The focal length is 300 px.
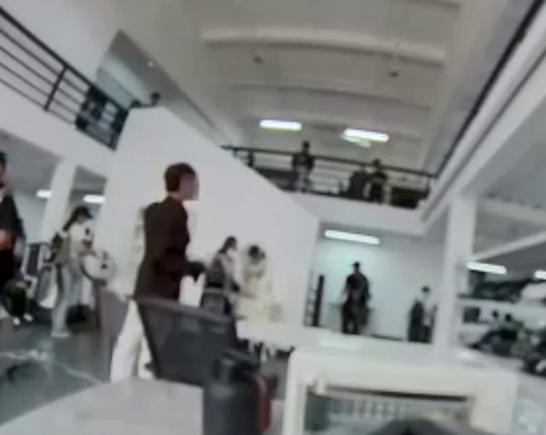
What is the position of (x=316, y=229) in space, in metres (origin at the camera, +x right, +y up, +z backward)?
(0.588, -0.158, -4.198)

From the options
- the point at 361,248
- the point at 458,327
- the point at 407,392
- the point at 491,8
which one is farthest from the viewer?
the point at 361,248

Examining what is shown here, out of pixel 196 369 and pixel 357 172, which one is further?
pixel 357 172

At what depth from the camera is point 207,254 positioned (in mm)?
4403

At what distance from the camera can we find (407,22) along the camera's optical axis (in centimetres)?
483.0

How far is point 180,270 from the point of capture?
1908mm

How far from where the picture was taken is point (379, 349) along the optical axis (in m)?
0.550

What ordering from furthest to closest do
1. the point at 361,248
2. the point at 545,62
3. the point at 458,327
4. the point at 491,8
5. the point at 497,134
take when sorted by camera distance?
1. the point at 361,248
2. the point at 491,8
3. the point at 458,327
4. the point at 497,134
5. the point at 545,62

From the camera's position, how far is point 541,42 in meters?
1.106

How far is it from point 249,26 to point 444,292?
6.376m

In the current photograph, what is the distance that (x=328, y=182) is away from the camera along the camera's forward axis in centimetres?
637.1

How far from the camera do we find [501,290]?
1716mm

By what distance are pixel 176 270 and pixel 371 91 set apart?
6376mm

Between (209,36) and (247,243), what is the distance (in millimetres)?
4859

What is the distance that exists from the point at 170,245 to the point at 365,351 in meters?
1.571

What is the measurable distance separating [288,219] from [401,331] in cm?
323.2

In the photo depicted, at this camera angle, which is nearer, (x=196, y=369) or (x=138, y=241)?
(x=196, y=369)

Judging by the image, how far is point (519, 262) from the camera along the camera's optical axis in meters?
1.840

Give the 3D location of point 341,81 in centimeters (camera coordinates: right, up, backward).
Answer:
(140.4, 321.9, -680.4)

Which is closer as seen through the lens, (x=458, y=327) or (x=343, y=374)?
(x=343, y=374)

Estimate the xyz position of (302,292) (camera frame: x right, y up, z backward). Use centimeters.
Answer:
(36.4, -100.1, -399.7)

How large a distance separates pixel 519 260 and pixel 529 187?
4.948ft

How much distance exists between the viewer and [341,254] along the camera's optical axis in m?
5.892
